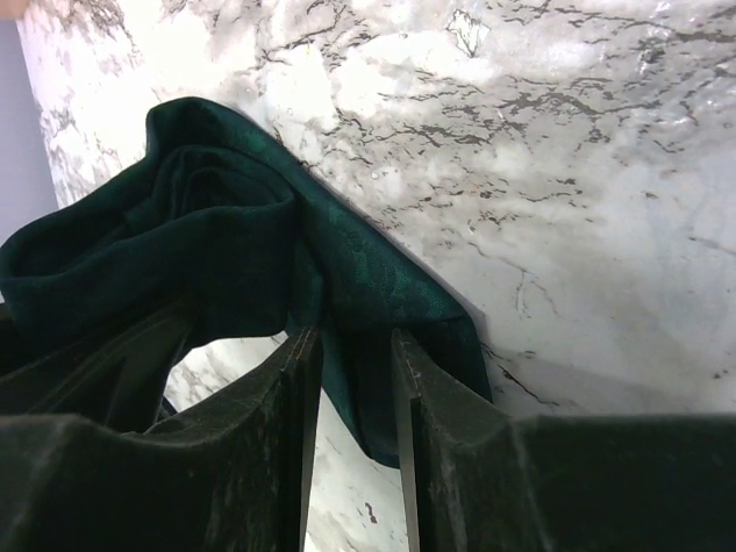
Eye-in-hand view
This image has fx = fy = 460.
How far from the camera would you say pixel (70,337) is?
1) 9 centimetres
2) 14 centimetres
3) 5 centimetres
2

How far from pixel (70,337) is pixel (344,442)?
1) 2 centimetres
2) 3 centimetres
3) 6 centimetres
4) 11 centimetres
4

how about pixel (344,442), is it farther than 9 centimetres from the camera
1) Yes
2) No
1

what is the distance from camera to pixel (63,167) minus the distance to pixel (552,439)
1) 23 centimetres
2) 47 centimetres
3) 197 centimetres
4) 97 centimetres
2

